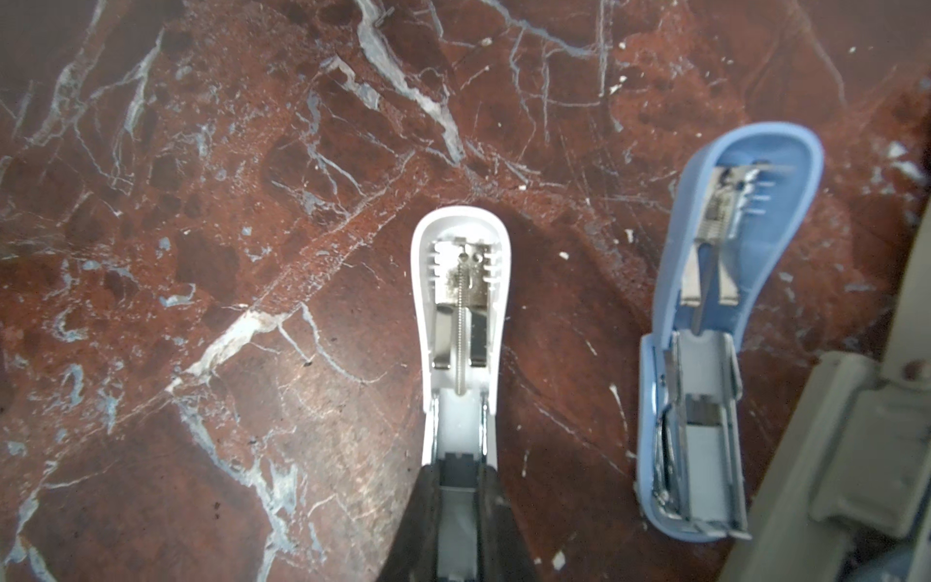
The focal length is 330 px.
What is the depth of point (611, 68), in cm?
13.9
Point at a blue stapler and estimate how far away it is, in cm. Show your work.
Position in the image: (748, 185)
Edge pixels: (675, 538), (758, 123)
Size in the image = sqrt((758 - 675)^2 + (538 - 123)^2) = 423 px
Actual size ≈ 11.0 cm
Depth = focal length * actual size / size in the image = 330 * 11.0 / 423 = 8.6 cm
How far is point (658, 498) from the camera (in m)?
0.102
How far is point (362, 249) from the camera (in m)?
0.134
